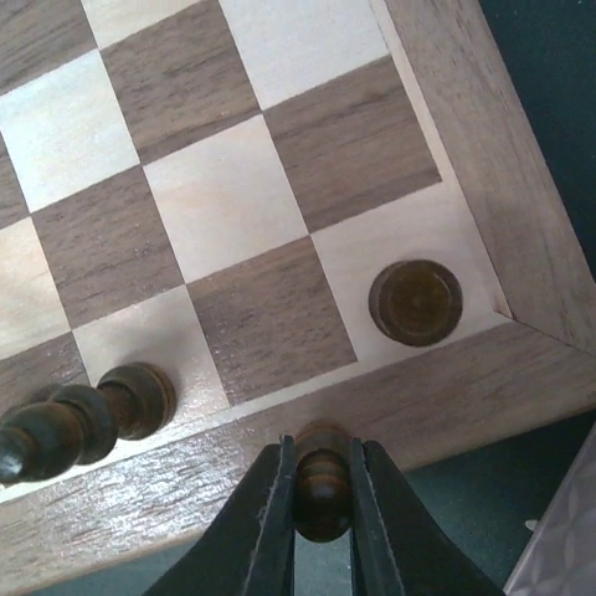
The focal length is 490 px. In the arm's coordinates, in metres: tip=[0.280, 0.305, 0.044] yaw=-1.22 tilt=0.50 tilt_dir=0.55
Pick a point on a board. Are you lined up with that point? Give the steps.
Board: at (179, 185)
Where the gripper would land: (322, 468)
Offset right in the picture ≈ -0.033 m
Offset up in the picture ≈ 0.060 m
Picture right, in the arm's axes = (cos(yaw), sin(yaw)) = (cos(-1.22), sin(-1.22)) = (0.344, -0.939)
Picture up, in the arm's axes = (-sin(yaw), cos(yaw)) = (0.939, 0.344)
Move = offset right × picture right + offset up × picture up = -0.033 × (0.344, -0.939) + 0.060 × (0.939, 0.344) = (0.045, 0.052) m
Goal = tip + move = (0.280, 0.305) + (0.045, 0.052) = (0.325, 0.357) m
Distance to move = √(0.045² + 0.052²) = 0.069 m
Lined up (within 0.02 m)? 0.069 ≥ 0.02, so no
